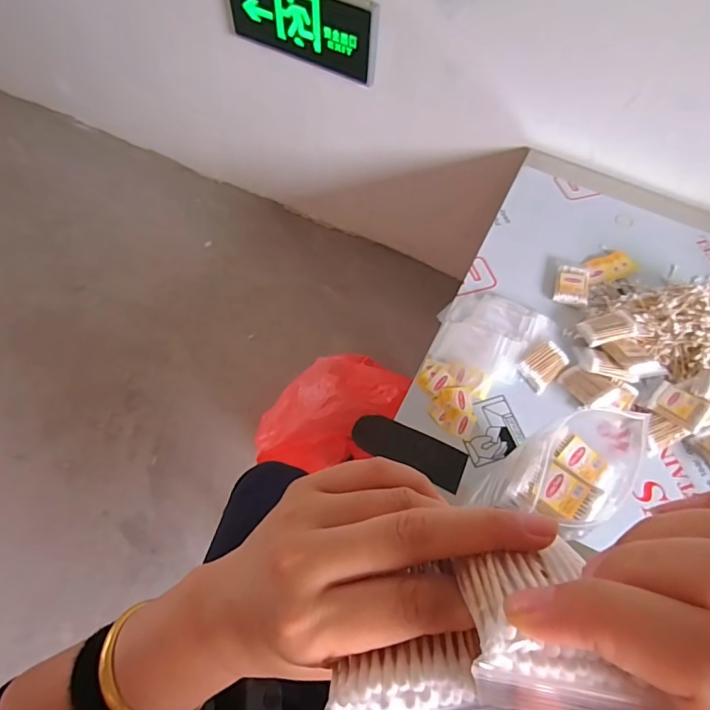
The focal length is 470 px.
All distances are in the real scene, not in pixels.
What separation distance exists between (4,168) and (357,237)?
1217 millimetres

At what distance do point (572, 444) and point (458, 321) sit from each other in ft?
1.063

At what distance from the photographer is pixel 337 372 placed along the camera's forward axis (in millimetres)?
967

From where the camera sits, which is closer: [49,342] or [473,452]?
[473,452]

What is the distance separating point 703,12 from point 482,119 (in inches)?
16.04

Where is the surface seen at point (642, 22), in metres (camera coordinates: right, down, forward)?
(0.473, -0.542, 0.789)

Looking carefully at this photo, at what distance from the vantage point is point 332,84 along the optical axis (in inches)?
48.46

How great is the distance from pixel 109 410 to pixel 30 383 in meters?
0.203

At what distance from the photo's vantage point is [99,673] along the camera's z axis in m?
0.224

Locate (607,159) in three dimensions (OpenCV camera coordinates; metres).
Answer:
(0.510, -0.389, 0.951)

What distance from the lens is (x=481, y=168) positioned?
3.766 feet

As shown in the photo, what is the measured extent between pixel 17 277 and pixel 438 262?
3.819 feet

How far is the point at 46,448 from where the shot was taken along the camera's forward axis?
1.102 meters

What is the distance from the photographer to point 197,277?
4.625 feet

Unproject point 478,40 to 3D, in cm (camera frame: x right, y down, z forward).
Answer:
(23.8, -59.3, 92.7)

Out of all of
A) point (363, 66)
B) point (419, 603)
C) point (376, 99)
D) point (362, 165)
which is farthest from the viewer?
point (362, 165)

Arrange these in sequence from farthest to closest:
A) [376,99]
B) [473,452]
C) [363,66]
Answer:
[376,99] → [363,66] → [473,452]

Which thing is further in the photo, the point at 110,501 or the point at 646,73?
the point at 110,501

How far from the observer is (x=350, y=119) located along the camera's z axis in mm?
1288

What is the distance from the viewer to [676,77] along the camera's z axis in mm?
819

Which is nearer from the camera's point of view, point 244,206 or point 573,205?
point 573,205

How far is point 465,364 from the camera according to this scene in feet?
2.386

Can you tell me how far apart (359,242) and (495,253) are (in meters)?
0.687
